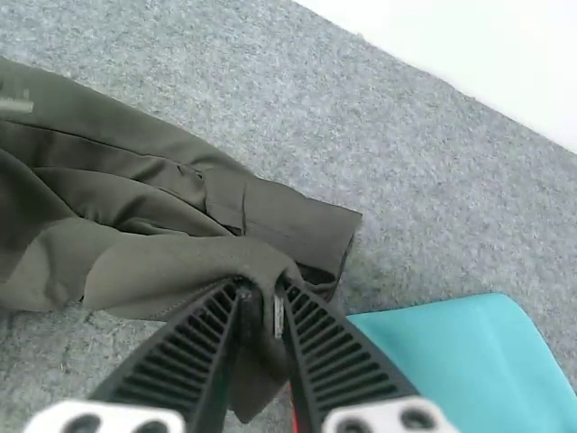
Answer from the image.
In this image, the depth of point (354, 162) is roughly 38 cm.
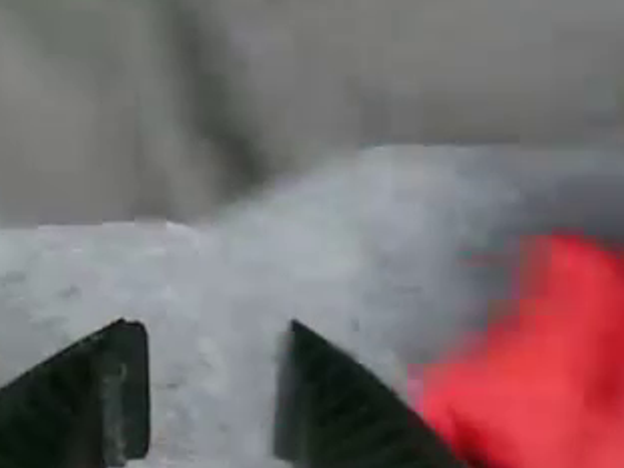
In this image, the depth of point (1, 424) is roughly 10 cm.
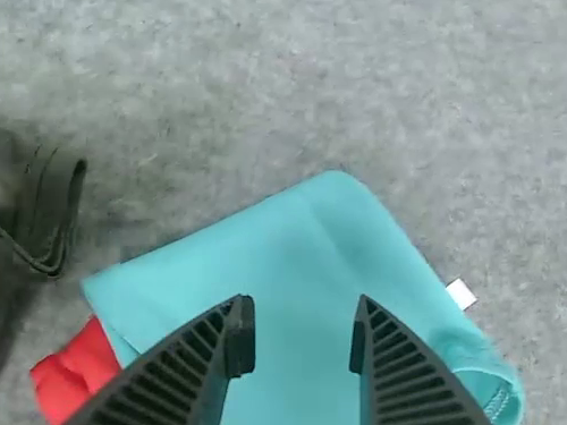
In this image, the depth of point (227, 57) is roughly 33 cm.
